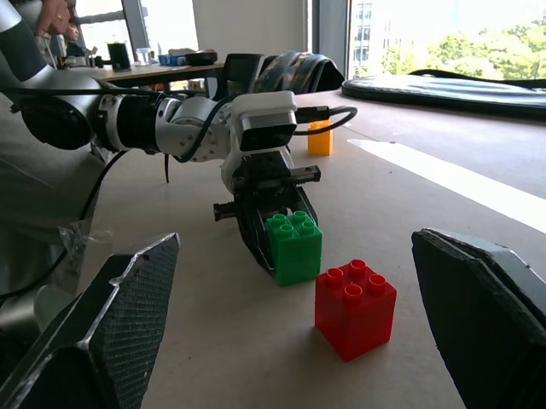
Depth comparison of the surface at (331, 353) and the surface at (420, 262): the farther is the surface at (331, 353).
Measured from the camera, the surface at (79, 263) sits behind the surface at (401, 341) by 9.8 cm.
From where the picture was taken, the surface at (427, 140) is about 46.6 cm away.
Comparing how far the surface at (484, 169) and the red cube near (355, 308) are from the camera, the nearer is the red cube near (355, 308).
In the real scene, the surface at (369, 258) and the red cube near (355, 308) are separated by 9.2 cm, point to point.
